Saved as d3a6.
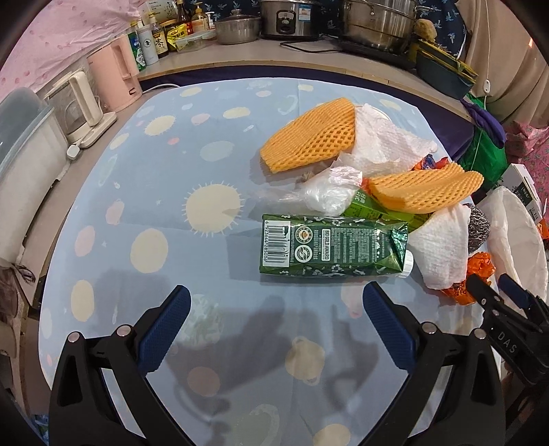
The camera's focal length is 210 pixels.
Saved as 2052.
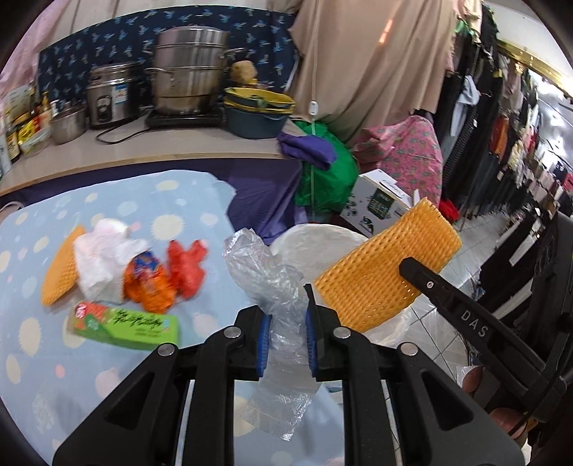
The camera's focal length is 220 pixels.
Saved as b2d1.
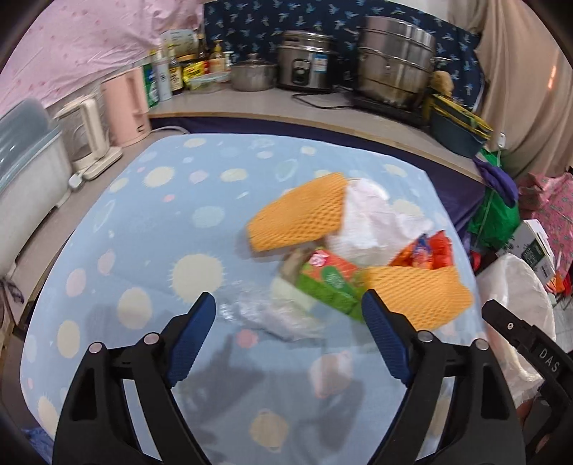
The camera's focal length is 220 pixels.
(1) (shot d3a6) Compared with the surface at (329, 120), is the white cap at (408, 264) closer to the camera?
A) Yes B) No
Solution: A) Yes
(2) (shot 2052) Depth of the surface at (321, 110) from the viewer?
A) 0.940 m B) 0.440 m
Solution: A) 0.940 m
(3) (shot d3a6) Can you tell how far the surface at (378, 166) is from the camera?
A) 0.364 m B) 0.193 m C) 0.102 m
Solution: B) 0.193 m
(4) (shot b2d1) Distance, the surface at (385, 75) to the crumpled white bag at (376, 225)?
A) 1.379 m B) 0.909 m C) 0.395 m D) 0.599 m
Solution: D) 0.599 m
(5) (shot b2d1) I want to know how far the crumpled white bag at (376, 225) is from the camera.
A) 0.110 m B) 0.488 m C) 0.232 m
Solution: C) 0.232 m
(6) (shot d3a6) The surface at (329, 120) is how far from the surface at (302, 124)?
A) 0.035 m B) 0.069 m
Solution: A) 0.035 m
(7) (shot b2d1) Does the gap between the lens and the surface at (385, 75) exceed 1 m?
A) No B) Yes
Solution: A) No
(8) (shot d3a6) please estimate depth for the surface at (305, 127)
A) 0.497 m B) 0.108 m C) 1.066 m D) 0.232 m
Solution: D) 0.232 m
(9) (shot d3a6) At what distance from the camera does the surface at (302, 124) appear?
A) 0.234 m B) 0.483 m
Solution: A) 0.234 m
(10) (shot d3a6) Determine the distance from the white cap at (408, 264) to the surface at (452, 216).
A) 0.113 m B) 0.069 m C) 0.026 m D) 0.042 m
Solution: B) 0.069 m
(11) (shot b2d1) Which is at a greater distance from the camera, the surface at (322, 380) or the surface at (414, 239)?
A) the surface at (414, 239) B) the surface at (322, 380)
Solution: A) the surface at (414, 239)
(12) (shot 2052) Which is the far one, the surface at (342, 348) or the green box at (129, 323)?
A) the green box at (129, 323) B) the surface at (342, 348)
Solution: A) the green box at (129, 323)
